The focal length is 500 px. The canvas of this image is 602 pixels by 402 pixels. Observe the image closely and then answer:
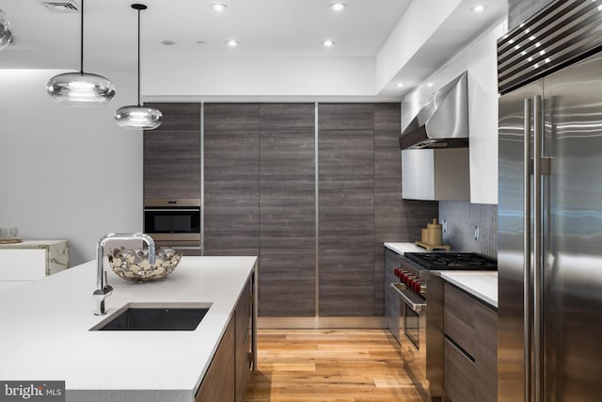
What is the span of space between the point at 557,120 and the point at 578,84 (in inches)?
5.6

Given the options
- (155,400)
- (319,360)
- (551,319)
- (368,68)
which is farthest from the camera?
(368,68)

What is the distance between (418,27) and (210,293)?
7.25 feet

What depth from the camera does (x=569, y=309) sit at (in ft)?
5.01

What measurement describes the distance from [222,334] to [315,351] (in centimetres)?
274

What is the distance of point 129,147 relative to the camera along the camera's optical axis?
5.50m

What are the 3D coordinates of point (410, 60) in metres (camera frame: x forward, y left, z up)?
(3.64, -0.79, 1.01)

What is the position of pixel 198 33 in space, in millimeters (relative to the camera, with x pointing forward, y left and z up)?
(4164, 851, 1383)

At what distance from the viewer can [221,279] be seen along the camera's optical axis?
281 centimetres

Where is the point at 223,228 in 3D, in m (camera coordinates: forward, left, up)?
(5.07, 0.78, -0.27)

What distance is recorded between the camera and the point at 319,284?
510cm

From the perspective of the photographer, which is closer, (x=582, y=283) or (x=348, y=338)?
(x=582, y=283)

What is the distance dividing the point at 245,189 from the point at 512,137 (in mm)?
3482

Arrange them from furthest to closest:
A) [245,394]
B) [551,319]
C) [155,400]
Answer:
1. [245,394]
2. [551,319]
3. [155,400]

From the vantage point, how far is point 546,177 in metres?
1.63

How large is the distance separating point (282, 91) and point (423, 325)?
265 centimetres

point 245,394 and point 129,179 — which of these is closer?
point 245,394

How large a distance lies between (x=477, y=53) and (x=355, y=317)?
9.80 feet

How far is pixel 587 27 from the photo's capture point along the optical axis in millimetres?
1428

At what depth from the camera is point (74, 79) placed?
2389 millimetres

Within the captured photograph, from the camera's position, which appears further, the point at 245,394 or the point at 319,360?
the point at 319,360

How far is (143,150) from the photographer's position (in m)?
5.09

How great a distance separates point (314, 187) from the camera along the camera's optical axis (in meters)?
5.10
